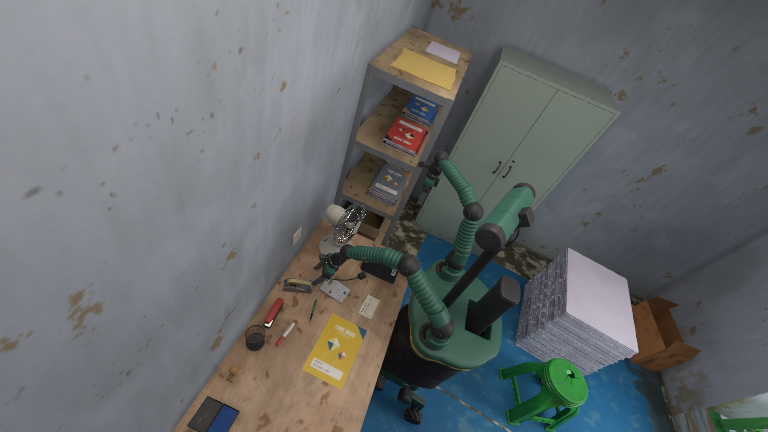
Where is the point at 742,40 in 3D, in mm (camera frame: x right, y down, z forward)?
(2361, -1156, 2095)

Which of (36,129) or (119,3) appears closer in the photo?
(36,129)

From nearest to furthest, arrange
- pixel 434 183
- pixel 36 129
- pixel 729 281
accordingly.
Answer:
pixel 36 129, pixel 434 183, pixel 729 281

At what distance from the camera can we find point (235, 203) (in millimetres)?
888

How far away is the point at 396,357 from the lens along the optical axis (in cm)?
181.8

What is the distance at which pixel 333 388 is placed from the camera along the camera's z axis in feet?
4.64

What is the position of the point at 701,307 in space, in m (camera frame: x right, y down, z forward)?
(2.982, 0.859, 2.988)

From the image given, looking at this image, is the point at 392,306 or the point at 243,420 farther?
the point at 392,306

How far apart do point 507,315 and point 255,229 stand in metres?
2.66

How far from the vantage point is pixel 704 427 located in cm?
250.6

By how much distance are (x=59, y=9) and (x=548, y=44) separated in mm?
2852

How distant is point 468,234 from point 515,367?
5.197 ft

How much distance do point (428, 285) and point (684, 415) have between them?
120.31 inches

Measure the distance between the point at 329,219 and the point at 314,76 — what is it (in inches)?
33.16

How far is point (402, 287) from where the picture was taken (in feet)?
6.15

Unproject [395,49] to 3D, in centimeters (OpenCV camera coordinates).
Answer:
(6.4, -92.1, 176.0)

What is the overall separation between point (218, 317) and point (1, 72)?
97.3 centimetres

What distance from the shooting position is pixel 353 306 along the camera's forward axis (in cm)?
170.6

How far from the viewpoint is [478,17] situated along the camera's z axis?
8.074 ft

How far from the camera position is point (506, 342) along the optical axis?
9.221ft

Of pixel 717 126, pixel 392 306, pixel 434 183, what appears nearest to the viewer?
pixel 434 183

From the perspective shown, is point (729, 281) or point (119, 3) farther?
point (729, 281)

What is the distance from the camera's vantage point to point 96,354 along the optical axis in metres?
0.62
